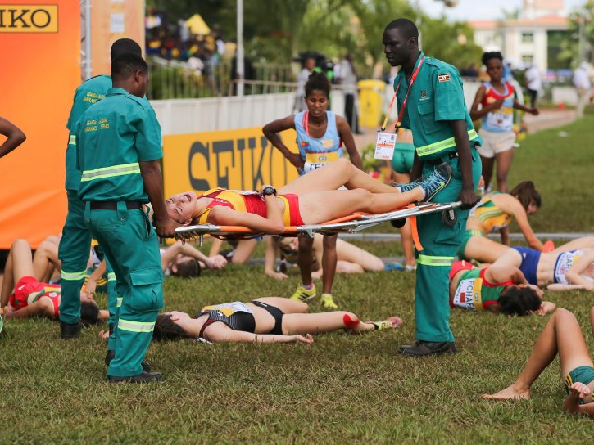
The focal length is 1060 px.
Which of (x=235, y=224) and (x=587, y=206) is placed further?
(x=587, y=206)

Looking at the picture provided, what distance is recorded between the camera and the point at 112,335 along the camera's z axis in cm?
696

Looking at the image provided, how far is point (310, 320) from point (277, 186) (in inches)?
279

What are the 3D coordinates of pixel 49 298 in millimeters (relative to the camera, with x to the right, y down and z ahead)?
(-1991, 610, 8626)

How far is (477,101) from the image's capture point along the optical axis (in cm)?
1382

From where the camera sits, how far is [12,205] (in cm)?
1138

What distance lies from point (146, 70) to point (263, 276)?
14.3ft

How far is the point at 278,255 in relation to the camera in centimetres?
1171

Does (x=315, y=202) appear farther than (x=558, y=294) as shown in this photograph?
No

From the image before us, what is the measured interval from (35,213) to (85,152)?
17.5ft

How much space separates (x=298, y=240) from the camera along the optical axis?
9699 mm

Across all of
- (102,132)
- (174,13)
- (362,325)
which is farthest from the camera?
(174,13)

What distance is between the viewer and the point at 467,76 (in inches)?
1508

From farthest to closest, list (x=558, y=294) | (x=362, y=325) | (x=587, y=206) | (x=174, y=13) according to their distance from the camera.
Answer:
(x=174, y=13), (x=587, y=206), (x=558, y=294), (x=362, y=325)

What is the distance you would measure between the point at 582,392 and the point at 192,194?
264cm

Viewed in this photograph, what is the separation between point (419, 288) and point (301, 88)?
1487 cm

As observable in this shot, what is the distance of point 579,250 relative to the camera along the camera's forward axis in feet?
32.8

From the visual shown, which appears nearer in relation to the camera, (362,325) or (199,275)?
(362,325)

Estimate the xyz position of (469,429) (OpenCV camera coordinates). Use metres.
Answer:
(0.91, 1.09, 5.57)

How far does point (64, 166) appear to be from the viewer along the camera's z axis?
453 inches

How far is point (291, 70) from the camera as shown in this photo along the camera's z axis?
28.7m

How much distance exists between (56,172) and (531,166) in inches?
526

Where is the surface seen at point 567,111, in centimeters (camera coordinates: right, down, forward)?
(1320, -542, 5156)
